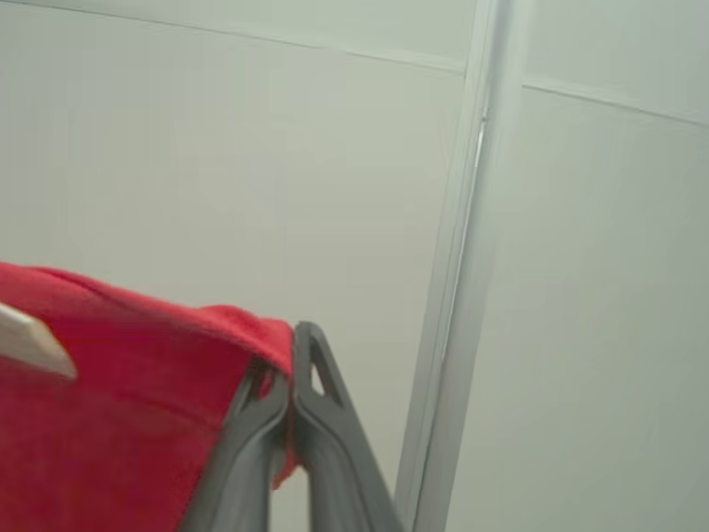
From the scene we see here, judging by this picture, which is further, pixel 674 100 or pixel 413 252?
pixel 674 100

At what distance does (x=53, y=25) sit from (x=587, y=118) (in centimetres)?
65.7

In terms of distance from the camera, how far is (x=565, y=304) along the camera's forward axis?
577mm

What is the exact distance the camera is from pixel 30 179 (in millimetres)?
495

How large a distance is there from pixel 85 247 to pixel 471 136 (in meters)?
0.475

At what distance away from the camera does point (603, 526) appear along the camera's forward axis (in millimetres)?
553

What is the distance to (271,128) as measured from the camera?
0.541 m

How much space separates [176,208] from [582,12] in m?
0.545

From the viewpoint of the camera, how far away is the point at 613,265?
58.6cm

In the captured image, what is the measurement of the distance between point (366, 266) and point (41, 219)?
1.274 ft

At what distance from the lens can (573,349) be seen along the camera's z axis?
57.9 cm

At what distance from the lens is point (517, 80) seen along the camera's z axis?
588mm

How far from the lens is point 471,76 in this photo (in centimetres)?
58.0

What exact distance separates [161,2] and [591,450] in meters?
0.747

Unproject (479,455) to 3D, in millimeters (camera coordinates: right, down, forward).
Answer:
(149, 229, 555)

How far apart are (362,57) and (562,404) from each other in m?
0.480

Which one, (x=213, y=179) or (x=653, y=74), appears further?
(x=653, y=74)

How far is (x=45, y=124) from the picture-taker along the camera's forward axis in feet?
1.651

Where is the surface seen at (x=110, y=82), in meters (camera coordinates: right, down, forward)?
(-0.291, -0.221, 0.520)

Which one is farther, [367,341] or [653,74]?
[653,74]

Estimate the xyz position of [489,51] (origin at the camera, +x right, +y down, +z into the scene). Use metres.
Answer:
(0.158, -0.255, 0.586)
